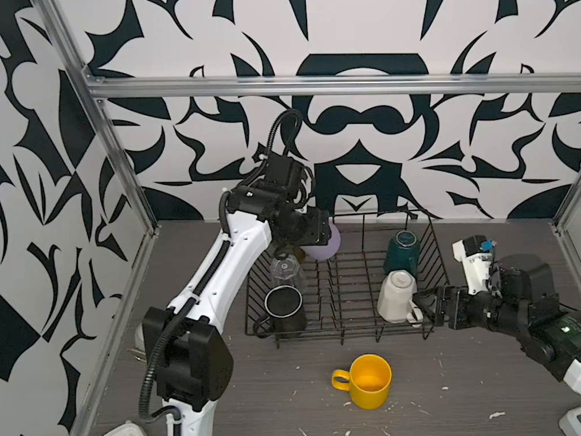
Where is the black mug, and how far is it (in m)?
(284, 317), 0.898 m
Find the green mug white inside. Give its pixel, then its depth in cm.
(403, 253), 101.4 cm
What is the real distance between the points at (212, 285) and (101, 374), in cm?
62.6
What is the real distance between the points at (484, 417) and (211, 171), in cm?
89.0
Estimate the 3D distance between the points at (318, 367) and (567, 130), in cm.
82.1
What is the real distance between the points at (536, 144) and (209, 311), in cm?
93.9
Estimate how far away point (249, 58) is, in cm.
92.3
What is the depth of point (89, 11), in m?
0.856
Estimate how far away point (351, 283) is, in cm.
108.0
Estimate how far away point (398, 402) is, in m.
0.907
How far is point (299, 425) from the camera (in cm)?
86.9
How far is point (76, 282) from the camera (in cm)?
95.8
